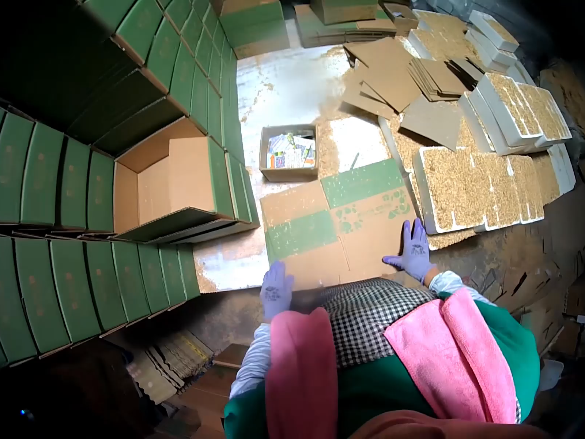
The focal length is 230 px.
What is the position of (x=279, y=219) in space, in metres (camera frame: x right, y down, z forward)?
(-0.038, 0.000, 0.647)

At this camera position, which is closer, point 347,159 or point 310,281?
point 310,281

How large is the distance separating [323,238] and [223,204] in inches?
11.53

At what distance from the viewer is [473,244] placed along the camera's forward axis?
1.299 metres

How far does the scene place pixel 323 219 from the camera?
0.629 meters

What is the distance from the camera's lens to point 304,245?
630 millimetres

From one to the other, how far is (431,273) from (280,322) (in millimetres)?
378

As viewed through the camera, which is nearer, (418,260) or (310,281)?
(418,260)

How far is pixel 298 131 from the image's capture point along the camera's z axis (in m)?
0.640

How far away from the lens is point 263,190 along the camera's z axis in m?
0.733

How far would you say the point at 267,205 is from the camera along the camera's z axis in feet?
2.166

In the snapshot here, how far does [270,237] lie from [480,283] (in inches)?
66.65

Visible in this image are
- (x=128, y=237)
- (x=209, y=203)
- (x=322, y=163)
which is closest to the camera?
(x=209, y=203)

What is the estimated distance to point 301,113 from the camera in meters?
0.765

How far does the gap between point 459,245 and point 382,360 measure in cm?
156.4

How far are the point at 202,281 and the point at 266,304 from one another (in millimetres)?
294

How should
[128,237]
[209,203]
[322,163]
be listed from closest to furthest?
[209,203], [128,237], [322,163]

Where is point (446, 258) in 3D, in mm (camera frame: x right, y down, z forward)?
(1077, 284, 1296)

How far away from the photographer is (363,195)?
621 mm

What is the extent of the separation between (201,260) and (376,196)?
61.1cm

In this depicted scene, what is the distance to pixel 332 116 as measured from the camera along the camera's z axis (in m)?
0.724

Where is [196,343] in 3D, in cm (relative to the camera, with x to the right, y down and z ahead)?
(-73.7, 93.4, 139.9)

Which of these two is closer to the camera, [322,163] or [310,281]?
[310,281]
